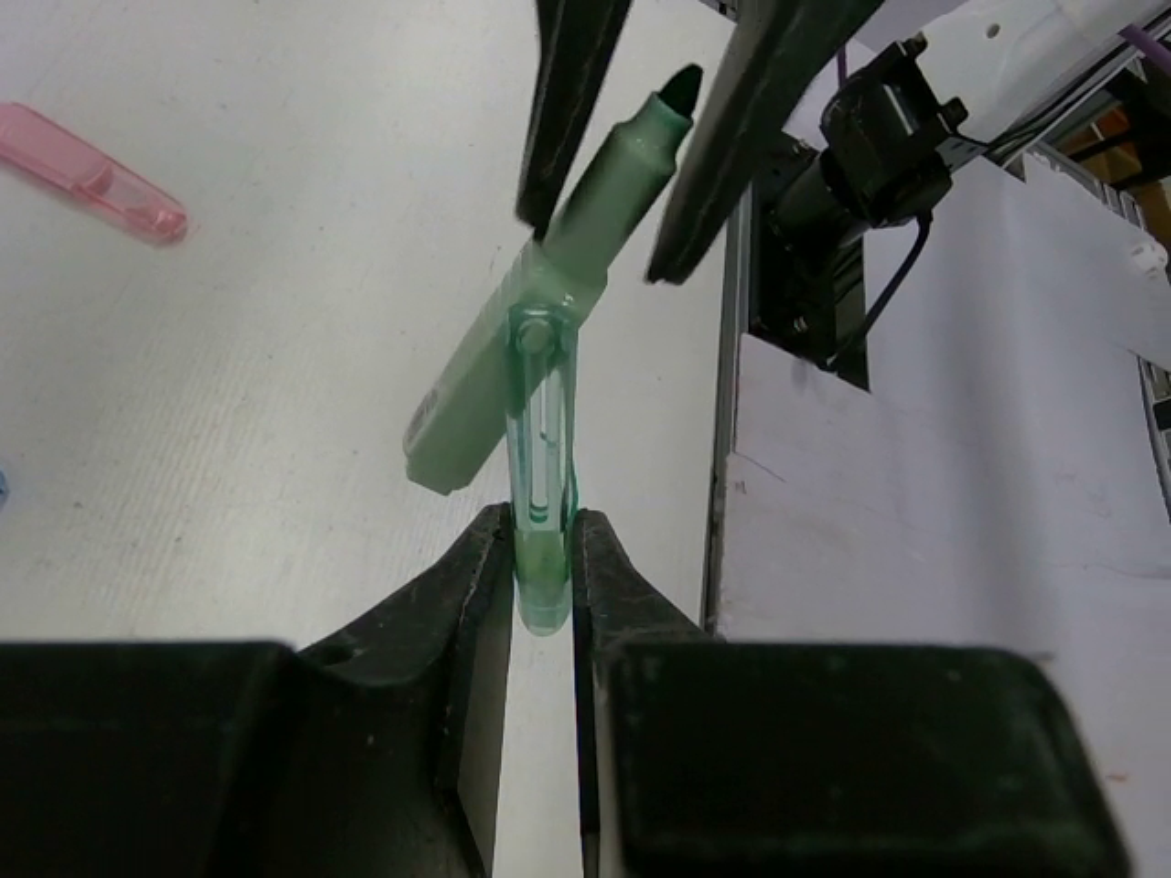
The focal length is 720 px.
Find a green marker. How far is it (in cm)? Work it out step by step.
Location: (458, 425)
Endpoints: (419, 482), (699, 70)
Size in the image = √((699 - 419)² + (482 - 70)²) = 498 px
Physical size ≈ 8.4 cm
Depth = focal length × physical size / size in the image = 720 × 8.4 / 498 = 12.1 cm
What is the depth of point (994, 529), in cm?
53.2
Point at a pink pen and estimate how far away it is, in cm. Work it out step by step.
Location: (33, 141)
Endpoints: (75, 198), (101, 152)
Size in the image = √((101 - 75)² + (198 - 152)²) = 53 px
Physical size ≈ 2.5 cm
Depth = focal length × physical size / size in the image = 720 × 2.5 / 53 = 34.0 cm
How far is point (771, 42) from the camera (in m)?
0.085
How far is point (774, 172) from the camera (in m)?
0.545
